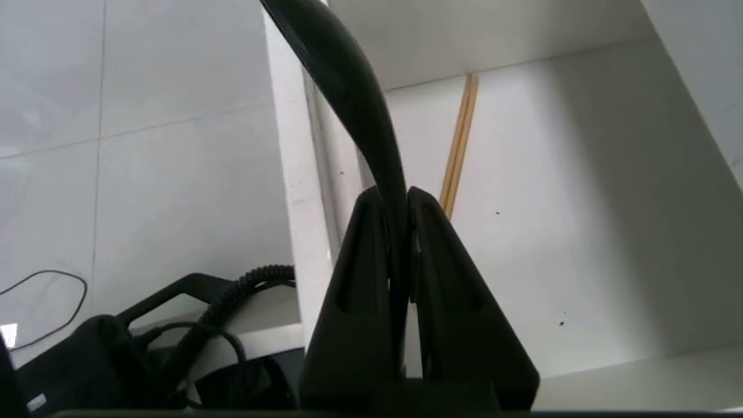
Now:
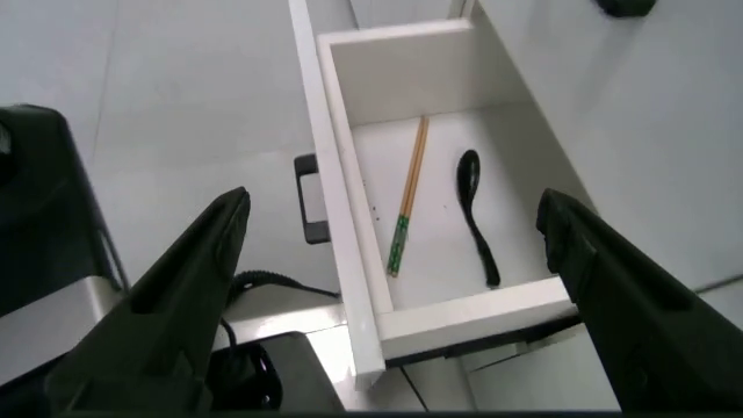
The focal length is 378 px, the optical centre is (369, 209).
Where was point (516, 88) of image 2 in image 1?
[612, 25]
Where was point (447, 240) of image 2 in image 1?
[499, 260]
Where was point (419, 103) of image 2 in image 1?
[465, 60]
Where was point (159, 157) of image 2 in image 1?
[167, 111]
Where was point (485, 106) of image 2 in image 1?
[567, 53]
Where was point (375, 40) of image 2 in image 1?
out of view
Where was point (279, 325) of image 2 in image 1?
[293, 334]
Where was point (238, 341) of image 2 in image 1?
[248, 357]
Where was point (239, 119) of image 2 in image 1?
[250, 61]
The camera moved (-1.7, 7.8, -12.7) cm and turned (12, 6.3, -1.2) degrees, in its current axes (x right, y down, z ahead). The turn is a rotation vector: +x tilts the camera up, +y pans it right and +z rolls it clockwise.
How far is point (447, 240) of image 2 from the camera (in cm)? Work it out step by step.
Same point in image 1: (499, 260)
Lens distortion: small
Corrected for the turn = (499, 260) rotated by (-12, -6.3, 1.2) degrees = (457, 344)
Disparity in y = 344 - 240 = 104 px
Pixels from centre = 344 - 209 = 135 px
Depth = (focal length * move down - pixels from centre * move ahead) / disparity = (378 * 7.8 - 135 * (-12.7)) / 104 = (2948.4 - (-1714.5)) / 104 = 4662.9 / 104 = 44.8 cm
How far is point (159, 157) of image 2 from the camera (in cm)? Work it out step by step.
Same point in image 1: (167, 111)
Lens distortion: small
Corrected for the turn = (167, 111) rotated by (-12, -6.3, 1.2) degrees = (119, 184)
Disparity in x = 119 - 159 = -40 px
Pixels from centre = 119 - 369 = -250 px
Depth = (focal length * move right - pixels from centre * move ahead) / disparity = (378 * (-1.7) - (-250) * (-12.7)) / (-40) = (-642.6 - 3175) / (-40) = -3817.6 / (-40) = 95.4 cm
